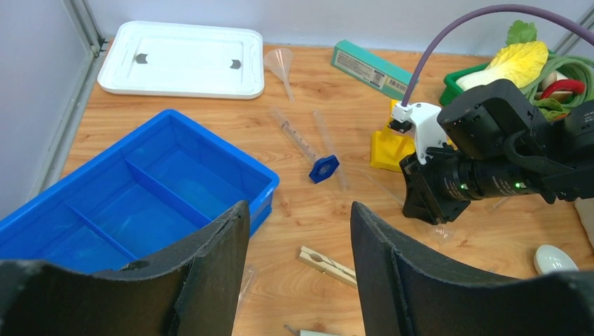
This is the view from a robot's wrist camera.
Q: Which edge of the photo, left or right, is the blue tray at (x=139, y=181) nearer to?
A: left
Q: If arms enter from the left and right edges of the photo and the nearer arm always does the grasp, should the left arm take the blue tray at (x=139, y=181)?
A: yes
